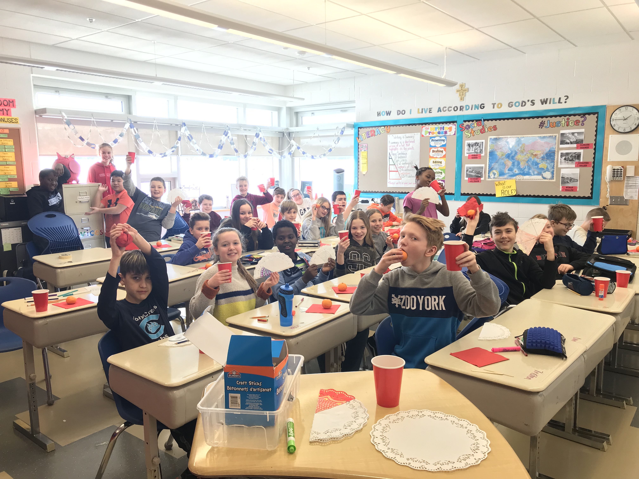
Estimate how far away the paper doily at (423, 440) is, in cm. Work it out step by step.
Endpoints: (369, 432), (490, 448)
Real size ≈ 35.0 cm
Apparent size = sqrt((490 - 369)^2 + (448 - 432)^2) = 122 px
Focal length ≈ 470 px
Depth = focal length * real size / apparent size = 470 * 35.0 / 122 = 134.8 cm
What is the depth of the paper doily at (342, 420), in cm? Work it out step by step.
Endpoints: (310, 433), (367, 412)
Real size ≈ 19.0 cm
Apparent size = sqrt((367 - 310)^2 + (433 - 412)^2) = 61 px
Depth = focal length * real size / apparent size = 470 * 19.0 / 61 = 146.4 cm
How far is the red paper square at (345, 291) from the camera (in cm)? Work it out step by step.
Endpoints: (331, 287), (357, 287)
Real size ≈ 17.4 cm
Apparent size = 357 - 331 = 26 px
Depth = focal length * real size / apparent size = 470 * 17.4 / 26 = 314.5 cm
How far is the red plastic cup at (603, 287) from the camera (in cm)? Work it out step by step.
Endpoints: (601, 276), (601, 300)
Real size ≈ 14.0 cm
Apparent size = 300 - 276 = 24 px
Depth = focal length * real size / apparent size = 470 * 14.0 / 24 = 274.2 cm
